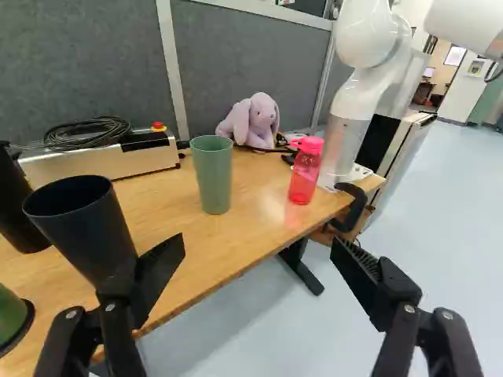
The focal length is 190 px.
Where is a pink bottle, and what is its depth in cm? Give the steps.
Position in the image: (304, 173)
Opposite edges: (304, 204), (306, 136)
Span in pixels = sqrt((306 - 304)**2 + (204 - 136)**2) = 68 px
Physical span ~ 17.1 cm
Depth = focal length * physical span / span in pixels = 190 * 17.1 / 68 = 47.8 cm
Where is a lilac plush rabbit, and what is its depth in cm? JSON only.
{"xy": [254, 121], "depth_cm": 67.9}
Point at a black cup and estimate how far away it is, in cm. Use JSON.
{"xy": [83, 228], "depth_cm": 20.8}
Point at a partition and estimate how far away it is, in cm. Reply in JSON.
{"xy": [86, 63], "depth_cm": 50.5}
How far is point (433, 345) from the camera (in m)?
0.098
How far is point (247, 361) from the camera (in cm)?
71.1
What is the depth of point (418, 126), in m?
0.947
